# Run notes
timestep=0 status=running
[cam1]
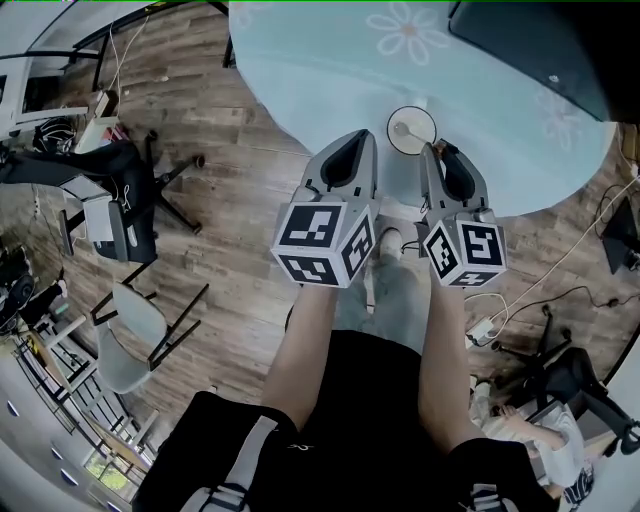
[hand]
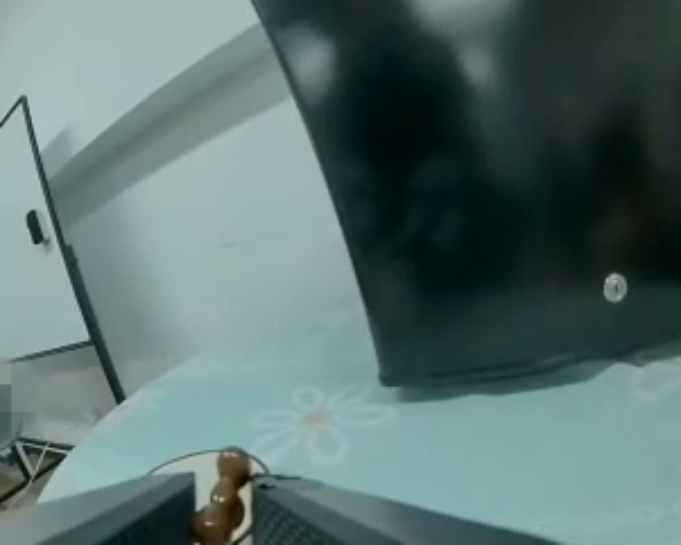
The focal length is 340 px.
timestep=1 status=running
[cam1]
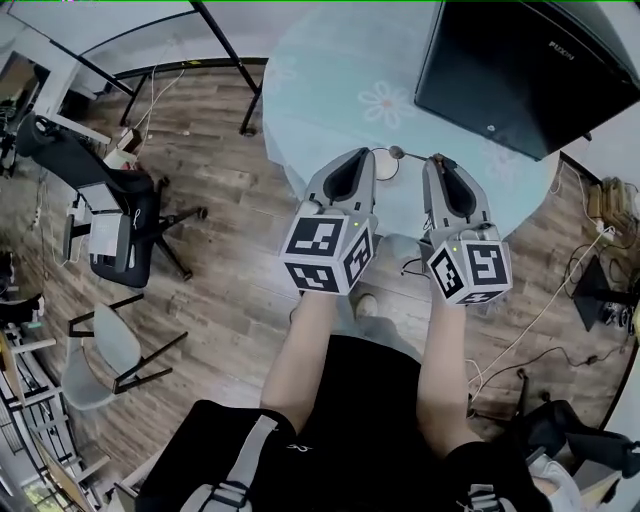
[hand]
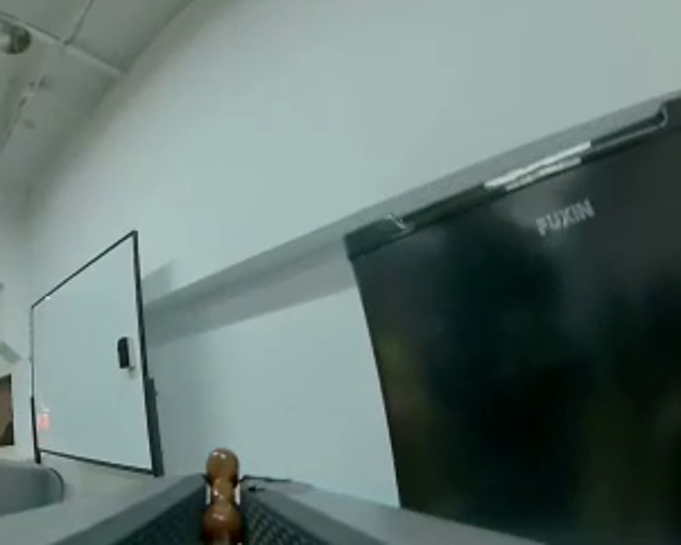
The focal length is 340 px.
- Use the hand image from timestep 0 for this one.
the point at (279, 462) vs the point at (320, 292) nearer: The point at (279, 462).
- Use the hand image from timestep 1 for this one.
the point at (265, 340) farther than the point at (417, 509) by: 83.9 cm.
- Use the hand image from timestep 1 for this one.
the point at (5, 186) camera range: 204.8 cm.
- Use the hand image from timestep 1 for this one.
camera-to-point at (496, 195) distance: 31.4 cm.
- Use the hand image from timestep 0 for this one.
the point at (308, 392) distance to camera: 39.6 cm.
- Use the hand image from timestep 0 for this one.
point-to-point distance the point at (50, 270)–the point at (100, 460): 85.0 cm.
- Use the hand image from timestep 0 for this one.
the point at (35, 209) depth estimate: 76.8 cm.
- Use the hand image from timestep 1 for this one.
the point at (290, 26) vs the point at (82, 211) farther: The point at (82, 211).
